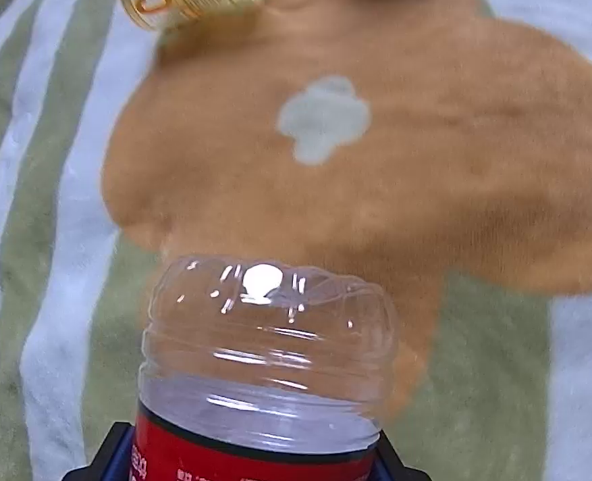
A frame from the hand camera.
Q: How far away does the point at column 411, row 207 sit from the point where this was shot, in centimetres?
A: The range from the camera to the point at column 411, row 207 is 15.0 cm.
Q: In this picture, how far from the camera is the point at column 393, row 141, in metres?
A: Seen from the camera, the point at column 393, row 141 lies at a depth of 0.162 m.
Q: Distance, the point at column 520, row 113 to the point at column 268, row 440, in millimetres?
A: The estimated distance from the point at column 268, row 440 to the point at column 520, row 113 is 148 mm.
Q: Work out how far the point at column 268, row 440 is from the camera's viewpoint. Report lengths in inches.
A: Relative to the camera, the point at column 268, row 440 sits at a depth of 2.9 in.
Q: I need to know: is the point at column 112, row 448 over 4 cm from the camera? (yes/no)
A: yes
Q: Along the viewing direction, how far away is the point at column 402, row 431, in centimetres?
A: The point at column 402, row 431 lies at roughly 12.7 cm from the camera.
